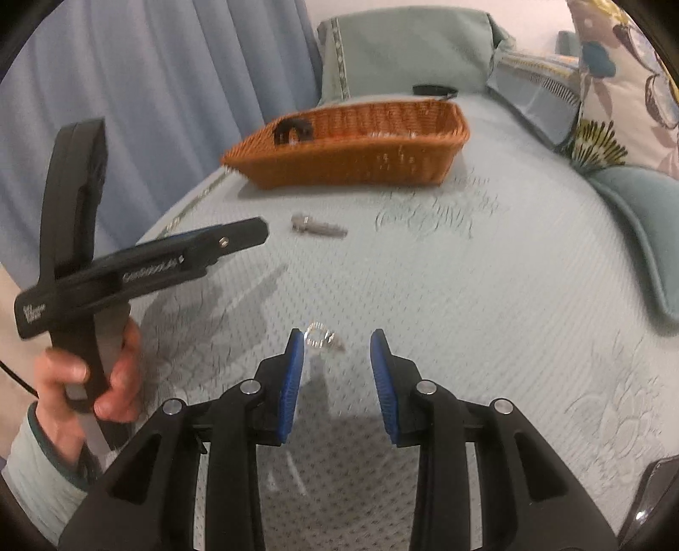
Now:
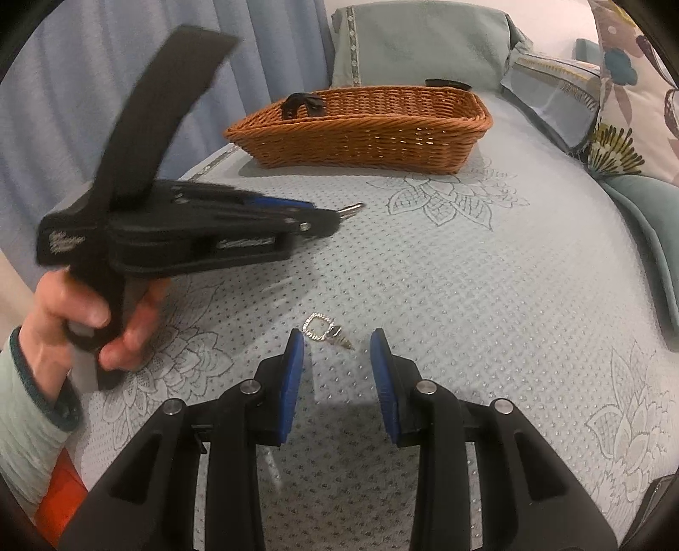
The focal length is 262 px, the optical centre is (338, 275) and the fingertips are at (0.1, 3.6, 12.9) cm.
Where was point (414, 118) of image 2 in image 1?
[397, 137]
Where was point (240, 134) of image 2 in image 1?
[236, 160]
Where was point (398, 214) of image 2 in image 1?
[385, 228]
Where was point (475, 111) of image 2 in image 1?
[454, 123]
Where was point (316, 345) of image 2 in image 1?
[314, 352]
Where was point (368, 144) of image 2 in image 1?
[356, 163]
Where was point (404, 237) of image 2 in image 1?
[390, 250]
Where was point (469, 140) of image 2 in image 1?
[448, 154]
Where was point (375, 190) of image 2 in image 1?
[363, 207]
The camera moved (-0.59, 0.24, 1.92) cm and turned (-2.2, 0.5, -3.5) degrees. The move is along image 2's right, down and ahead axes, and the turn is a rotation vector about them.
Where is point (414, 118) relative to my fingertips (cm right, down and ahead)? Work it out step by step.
In image 1: (397, 137)
Lens distortion: too large to triangulate
Depth by eye ≈ 17.2 cm
Right of the camera ≈ 5.9 cm
Down from the camera ≈ -12.3 cm
Offset = (right, down, depth) − fingertips = (5.9, -12.3, 17.2) − (0.1, 3.6, 12.9) = (5.8, -15.9, 4.3) cm
Is that point where the fingertips would close? no
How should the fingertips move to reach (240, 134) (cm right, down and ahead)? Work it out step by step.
In image 1: (236, 160)
Lens distortion: too large to triangulate
Depth by eye ≈ 23.2 cm
Right of the camera ≈ -10.3 cm
Down from the camera ≈ -14.9 cm
Offset = (right, down, depth) − fingertips = (-10.3, -14.9, 23.2) − (0.1, 3.6, 12.9) = (-10.4, -18.5, 10.3) cm
Is that point where the fingertips would close? no
